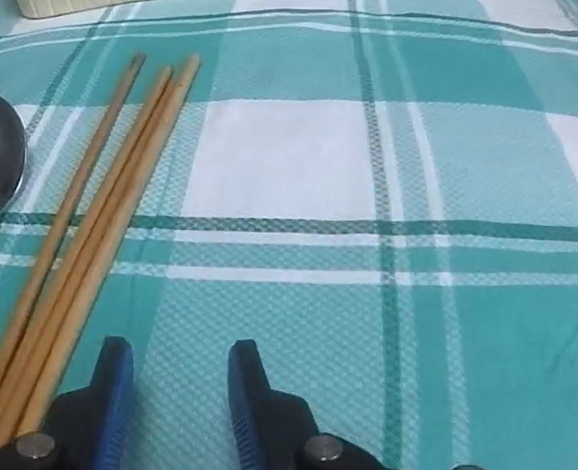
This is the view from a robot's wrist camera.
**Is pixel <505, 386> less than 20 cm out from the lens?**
Yes

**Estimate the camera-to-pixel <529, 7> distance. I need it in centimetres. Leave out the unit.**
30.6

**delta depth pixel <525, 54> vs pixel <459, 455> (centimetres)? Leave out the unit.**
13.3

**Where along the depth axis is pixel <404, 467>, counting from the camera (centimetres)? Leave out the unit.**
12.9

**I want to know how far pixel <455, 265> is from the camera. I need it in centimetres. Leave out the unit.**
17.3

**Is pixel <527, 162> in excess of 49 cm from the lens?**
No

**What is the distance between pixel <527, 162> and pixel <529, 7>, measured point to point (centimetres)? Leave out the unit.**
18.0

